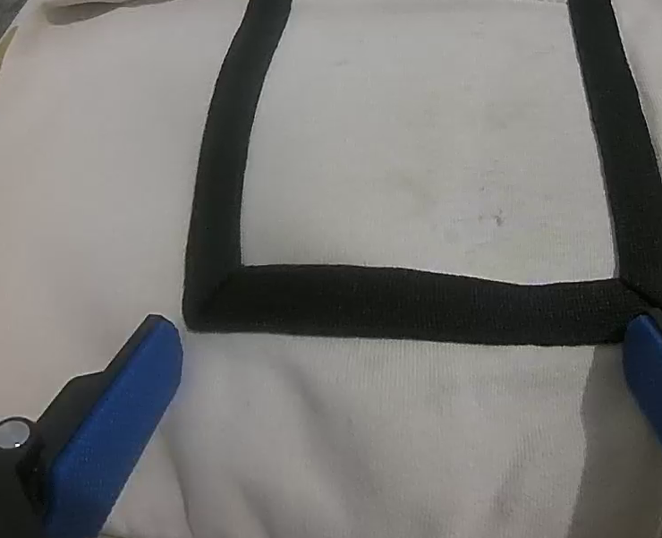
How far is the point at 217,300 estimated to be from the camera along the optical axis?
4.70 inches

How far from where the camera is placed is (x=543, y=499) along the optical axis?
9.5 centimetres

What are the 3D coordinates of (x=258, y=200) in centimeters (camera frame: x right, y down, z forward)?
(-1.7, -1.6, 12.9)

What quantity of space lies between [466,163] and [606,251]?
4.0 centimetres

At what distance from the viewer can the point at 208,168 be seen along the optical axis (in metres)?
0.135

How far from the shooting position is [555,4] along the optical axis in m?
0.149

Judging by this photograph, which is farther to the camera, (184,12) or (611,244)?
(184,12)

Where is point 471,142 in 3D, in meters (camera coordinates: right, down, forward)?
(0.035, -0.031, 0.131)

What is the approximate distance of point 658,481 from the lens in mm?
92

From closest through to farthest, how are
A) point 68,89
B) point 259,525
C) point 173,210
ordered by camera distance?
point 259,525, point 173,210, point 68,89

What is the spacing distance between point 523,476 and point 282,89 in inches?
4.43

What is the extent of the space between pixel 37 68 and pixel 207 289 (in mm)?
106

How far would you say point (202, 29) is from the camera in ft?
0.519

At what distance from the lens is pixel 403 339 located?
0.112 m

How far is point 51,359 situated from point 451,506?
9.3cm

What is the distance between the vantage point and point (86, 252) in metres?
0.129

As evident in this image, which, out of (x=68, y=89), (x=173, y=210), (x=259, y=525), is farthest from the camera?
(x=68, y=89)

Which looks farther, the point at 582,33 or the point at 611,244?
the point at 582,33

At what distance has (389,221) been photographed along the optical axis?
0.123 metres

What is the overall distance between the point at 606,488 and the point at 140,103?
0.152m

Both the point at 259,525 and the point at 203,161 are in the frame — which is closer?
the point at 259,525

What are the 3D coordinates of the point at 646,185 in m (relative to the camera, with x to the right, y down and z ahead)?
(0.078, -0.019, 0.120)

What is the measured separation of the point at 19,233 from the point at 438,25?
0.442 feet
